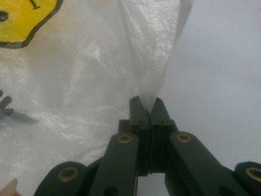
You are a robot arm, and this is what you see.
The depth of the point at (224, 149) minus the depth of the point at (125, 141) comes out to three inches.
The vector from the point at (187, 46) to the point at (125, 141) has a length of six inches.
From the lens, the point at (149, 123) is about three inches away.
